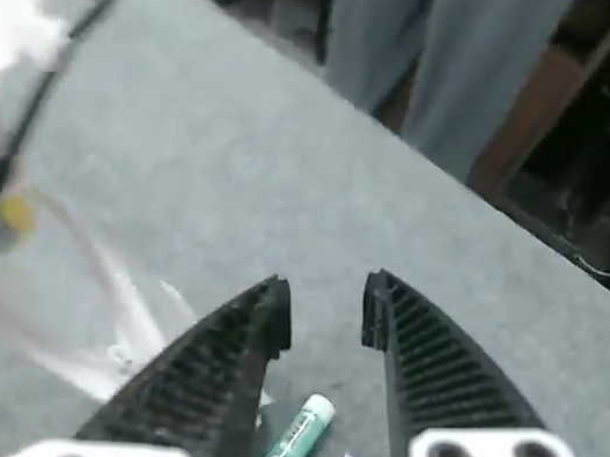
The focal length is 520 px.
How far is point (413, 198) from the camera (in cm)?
49.9
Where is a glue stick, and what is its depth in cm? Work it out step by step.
Pixel: (294, 442)
Edges: (280, 438), (304, 456)
Apparent span = √((304 - 280)² + (456 - 438)²) = 30 px
Real span ≈ 1.9 cm
Distance from the camera = focal length · real span / apparent span = 520 · 1.9 / 30 = 32.9 cm
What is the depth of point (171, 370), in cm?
9.5
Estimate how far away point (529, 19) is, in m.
0.75
